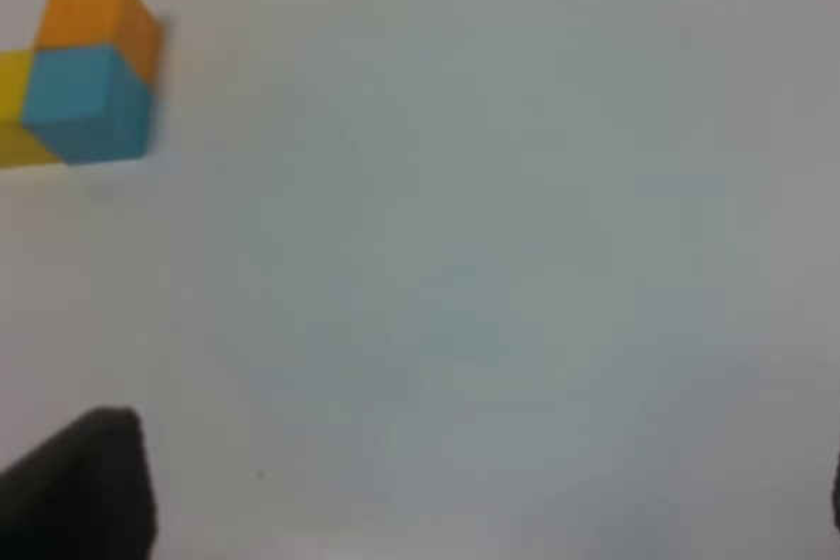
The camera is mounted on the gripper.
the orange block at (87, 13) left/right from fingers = Left by 0.165 m.
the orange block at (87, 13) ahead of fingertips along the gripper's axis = 0.317 m.
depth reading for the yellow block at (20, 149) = 0.394 m.
